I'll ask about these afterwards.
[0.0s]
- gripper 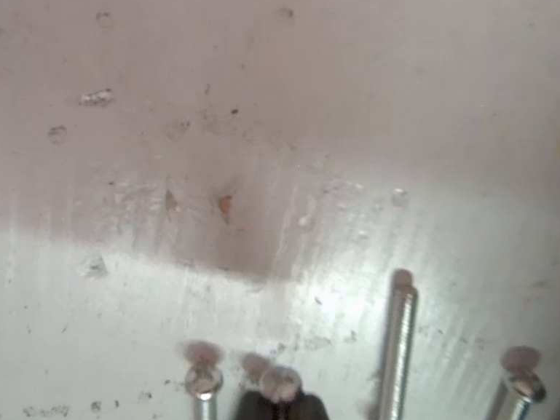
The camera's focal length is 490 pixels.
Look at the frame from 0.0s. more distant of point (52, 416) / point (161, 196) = Point (52, 416).
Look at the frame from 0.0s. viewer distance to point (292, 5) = 9.5 cm.
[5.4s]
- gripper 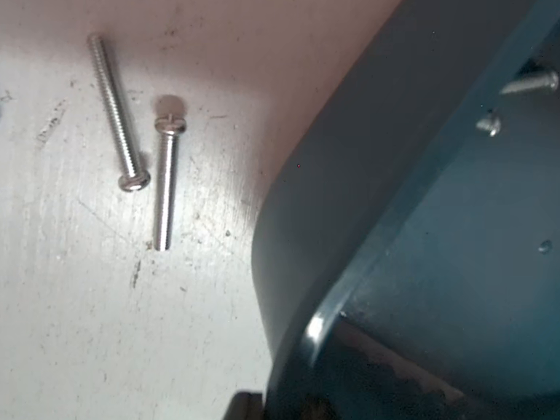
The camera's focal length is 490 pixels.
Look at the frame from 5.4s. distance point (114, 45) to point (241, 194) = 5.8 cm.
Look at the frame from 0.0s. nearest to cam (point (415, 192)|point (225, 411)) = Point (415, 192).
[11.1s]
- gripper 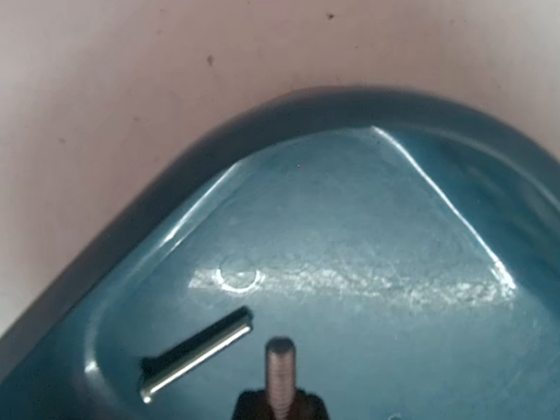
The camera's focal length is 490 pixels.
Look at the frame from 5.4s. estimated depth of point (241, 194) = 16.1 cm.
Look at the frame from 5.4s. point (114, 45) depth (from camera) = 13.0 cm.
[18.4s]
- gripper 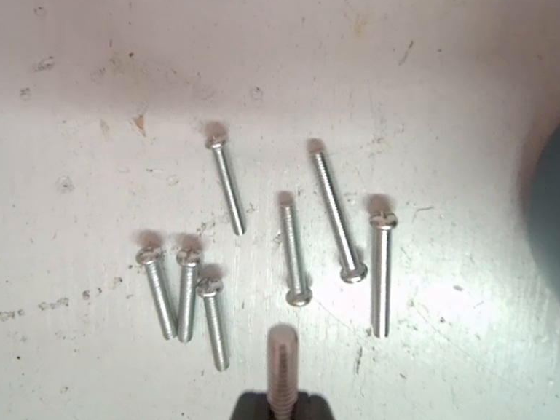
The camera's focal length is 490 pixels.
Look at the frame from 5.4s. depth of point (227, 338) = 18.9 cm.
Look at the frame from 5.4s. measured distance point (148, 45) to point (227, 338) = 10.5 cm.
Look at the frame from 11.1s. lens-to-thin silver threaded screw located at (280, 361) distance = 9.8 cm.
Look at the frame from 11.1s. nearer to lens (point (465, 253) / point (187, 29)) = Point (187, 29).
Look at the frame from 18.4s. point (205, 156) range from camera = 16.3 cm.
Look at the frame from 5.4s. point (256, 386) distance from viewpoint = 20.4 cm.
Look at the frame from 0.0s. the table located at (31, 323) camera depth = 12.6 cm.
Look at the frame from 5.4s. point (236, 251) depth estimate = 17.1 cm.
